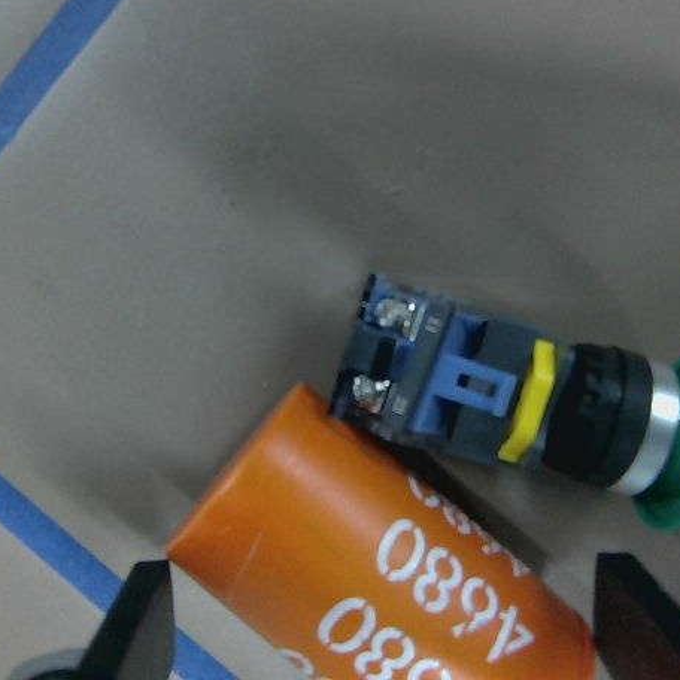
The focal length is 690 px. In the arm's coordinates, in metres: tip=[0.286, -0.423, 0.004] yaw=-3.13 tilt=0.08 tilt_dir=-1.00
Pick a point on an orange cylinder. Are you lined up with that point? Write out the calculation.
Orange cylinder: at (369, 579)
Spot straight below the gripper: (378, 572)
Gap right in the image ≈ -0.002 m
Gap up in the image ≈ 0.012 m
Image right, in the arm's axes = (cos(yaw), sin(yaw)) = (cos(-3.13), sin(-3.13)) = (-1.000, -0.012)
Image up, in the arm's axes = (-sin(yaw), cos(yaw)) = (0.012, -1.000)
Move = gap right × image right + gap up × image up = -0.002 × (-1.000, -0.012) + 0.012 × (0.012, -1.000) = (0.002, -0.012) m
Target = tip + move = (0.286, -0.423) + (0.002, -0.012) = (0.288, -0.435) m
Length of the move = √(0.002² + (-0.012)²) = 0.012 m
Lined up (within 0.02 m)? 0.012 < 0.02, so yes
